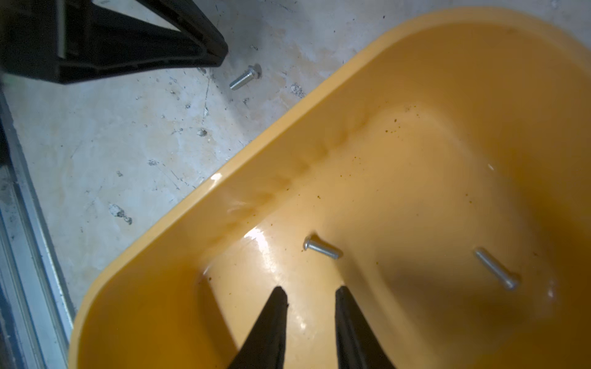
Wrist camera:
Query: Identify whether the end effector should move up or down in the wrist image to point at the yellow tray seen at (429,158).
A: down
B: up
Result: B: up
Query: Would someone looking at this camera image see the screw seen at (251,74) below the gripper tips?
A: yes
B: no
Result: B: no
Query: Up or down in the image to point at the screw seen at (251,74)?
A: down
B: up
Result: B: up
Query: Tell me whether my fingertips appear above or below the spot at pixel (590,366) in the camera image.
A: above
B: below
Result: A: above
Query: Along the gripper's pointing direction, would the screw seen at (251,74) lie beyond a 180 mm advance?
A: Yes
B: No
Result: B: No
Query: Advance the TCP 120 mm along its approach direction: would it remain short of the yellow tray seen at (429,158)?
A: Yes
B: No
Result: B: No
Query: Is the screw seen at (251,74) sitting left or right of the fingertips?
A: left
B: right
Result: A: left
